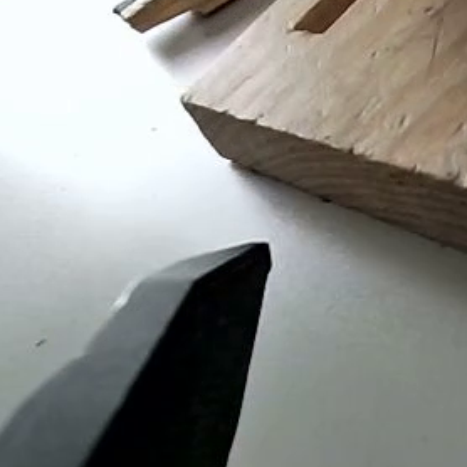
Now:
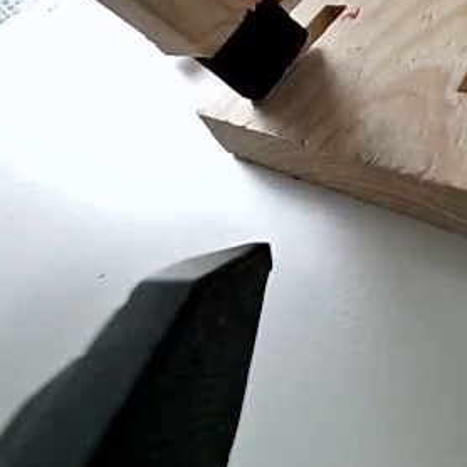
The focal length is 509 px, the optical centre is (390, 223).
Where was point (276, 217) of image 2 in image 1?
[295, 264]
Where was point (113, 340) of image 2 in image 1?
on the gripper
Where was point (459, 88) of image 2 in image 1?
out of view
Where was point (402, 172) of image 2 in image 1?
out of view
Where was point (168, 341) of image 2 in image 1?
on the gripper
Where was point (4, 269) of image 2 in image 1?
out of view
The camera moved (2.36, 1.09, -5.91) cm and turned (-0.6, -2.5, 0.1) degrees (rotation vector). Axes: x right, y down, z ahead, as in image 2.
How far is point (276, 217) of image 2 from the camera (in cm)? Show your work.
Same point in image 1: (295, 264)
Lens distortion: small
With the camera's turn undone = (295, 264) rotated by (0.6, 2.5, -0.1) degrees = (318, 259)
Shift in x = 318 - 276 = 42 px
Pixels from centre = 318 - 390 = -72 px
Depth = (focal length * move right - pixels from centre * move ahead) / shift = (509 * 2.36 - (-72) * (-5.91)) / 42 = (1201.24 - 425.52) / 42 = 775.72 / 42 = 18.5 cm
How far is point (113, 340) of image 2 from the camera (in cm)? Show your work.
Same point in image 1: it moves with the camera, so can't triangulate
Estimated depth: about 6.4 cm
